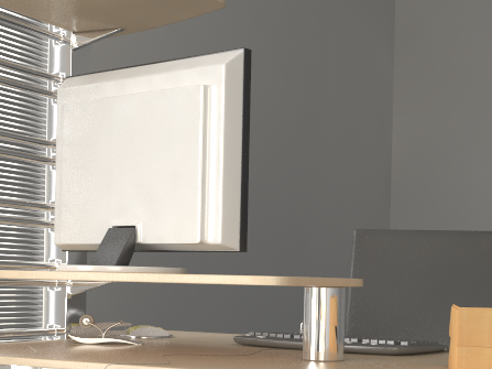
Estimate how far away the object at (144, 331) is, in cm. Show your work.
Opposite edges: (121, 335), (172, 335)
Physical size ≈ 12.7 cm
Size in the image = 172 - 121 = 51 px
Focal length ≈ 980 px
Depth = focal length × physical size / size in the image = 980 × 12.7 / 51 = 244.0 cm
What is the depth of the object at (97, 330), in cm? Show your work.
Opposite edges: (66, 335), (135, 338)
Physical size ≈ 16.0 cm
Size in the image = √((135 - 66)² + (338 - 335)²) = 69 px
Depth = focal length × physical size / size in the image = 980 × 16.0 / 69 = 227.2 cm
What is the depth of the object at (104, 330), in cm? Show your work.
Opposite edges: (66, 337), (136, 338)
Physical size ≈ 15.7 cm
Size in the image = √((136 - 66)² + (338 - 337)²) = 70 px
Depth = focal length × physical size / size in the image = 980 × 15.7 / 70 = 219.8 cm
